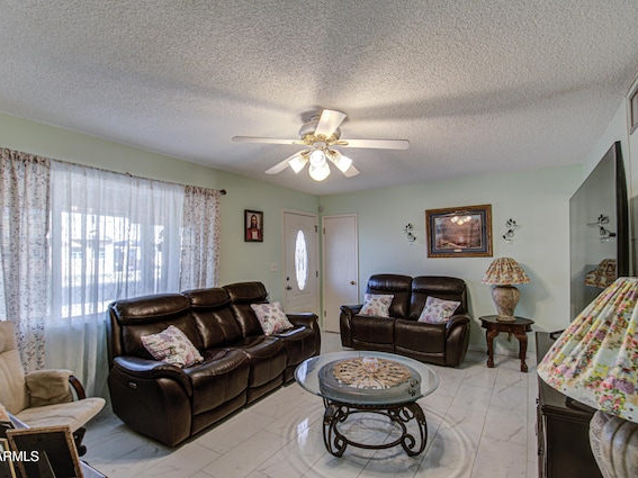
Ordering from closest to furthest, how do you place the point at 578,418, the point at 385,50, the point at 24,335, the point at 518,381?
the point at 578,418 → the point at 385,50 → the point at 24,335 → the point at 518,381

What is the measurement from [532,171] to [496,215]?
2.27 ft

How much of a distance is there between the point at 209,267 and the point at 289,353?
1.40 meters

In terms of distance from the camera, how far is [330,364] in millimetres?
2699

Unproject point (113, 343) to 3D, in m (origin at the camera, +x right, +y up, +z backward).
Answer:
(-1.73, -0.88, -2.63)

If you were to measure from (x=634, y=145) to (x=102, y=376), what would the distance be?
431cm

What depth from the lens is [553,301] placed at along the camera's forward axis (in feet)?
12.8

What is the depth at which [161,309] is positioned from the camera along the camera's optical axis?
2.96 m

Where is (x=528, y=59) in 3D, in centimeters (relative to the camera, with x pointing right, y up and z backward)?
(112, 97, -167)

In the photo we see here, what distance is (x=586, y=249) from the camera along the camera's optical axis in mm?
2237

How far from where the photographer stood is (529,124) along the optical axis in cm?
256

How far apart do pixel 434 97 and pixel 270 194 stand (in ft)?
10.1

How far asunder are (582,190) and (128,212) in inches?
157

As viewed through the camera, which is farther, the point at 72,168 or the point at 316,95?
the point at 72,168

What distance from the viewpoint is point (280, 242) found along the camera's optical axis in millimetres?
4939

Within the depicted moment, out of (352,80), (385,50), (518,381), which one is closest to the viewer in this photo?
(385,50)

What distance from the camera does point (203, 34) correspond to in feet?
4.83

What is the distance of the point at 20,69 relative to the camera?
1.77 meters

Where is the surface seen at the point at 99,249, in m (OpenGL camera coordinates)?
(-1.97, -0.09, -2.80)

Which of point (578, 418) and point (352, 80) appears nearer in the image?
point (578, 418)

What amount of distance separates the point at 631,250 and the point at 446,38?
1460 mm

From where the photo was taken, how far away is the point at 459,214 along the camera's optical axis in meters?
4.50

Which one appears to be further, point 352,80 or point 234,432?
point 234,432
